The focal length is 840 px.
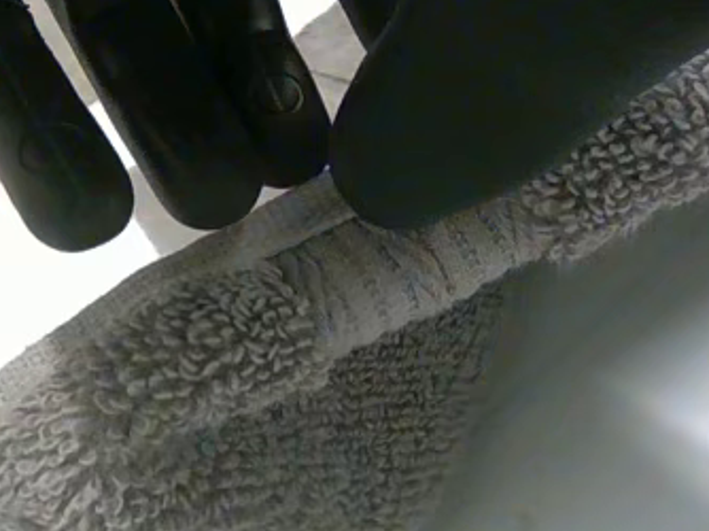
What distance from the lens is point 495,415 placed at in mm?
178

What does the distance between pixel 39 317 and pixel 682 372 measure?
0.303 meters

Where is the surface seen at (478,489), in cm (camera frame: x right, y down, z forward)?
(2.4, 4.4, 16.7)

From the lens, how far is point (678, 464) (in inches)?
5.81

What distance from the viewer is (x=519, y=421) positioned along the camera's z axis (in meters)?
0.174

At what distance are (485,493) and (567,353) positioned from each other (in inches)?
1.36

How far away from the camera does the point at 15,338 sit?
379 millimetres

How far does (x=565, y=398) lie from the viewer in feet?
0.560

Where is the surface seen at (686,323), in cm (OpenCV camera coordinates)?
(6.5, 1.1, 16.7)

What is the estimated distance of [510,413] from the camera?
176 millimetres

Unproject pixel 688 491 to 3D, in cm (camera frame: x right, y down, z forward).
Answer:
(5.5, 3.8, 14.3)

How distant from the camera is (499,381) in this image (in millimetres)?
177

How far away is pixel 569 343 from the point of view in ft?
0.587

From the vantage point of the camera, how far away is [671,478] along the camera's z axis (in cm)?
14.6
